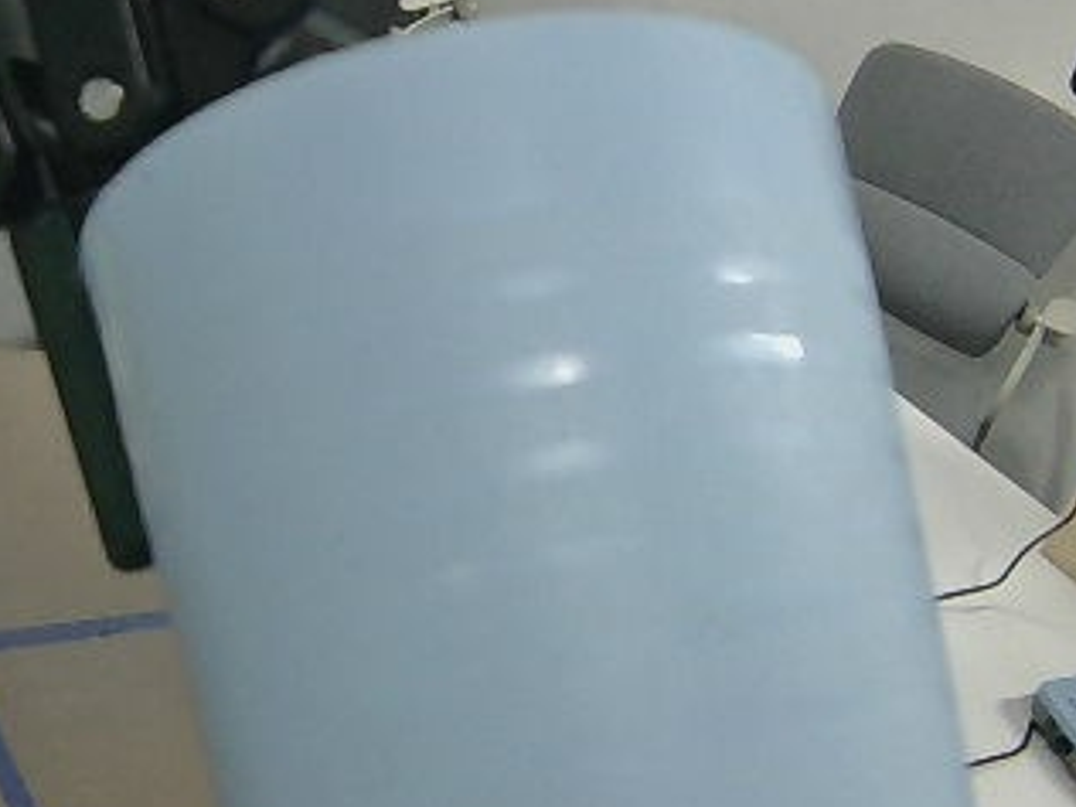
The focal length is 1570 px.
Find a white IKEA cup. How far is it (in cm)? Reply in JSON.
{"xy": [492, 338], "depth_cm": 11.6}
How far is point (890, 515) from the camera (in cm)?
12.7
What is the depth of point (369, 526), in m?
0.116
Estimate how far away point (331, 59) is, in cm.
12.2
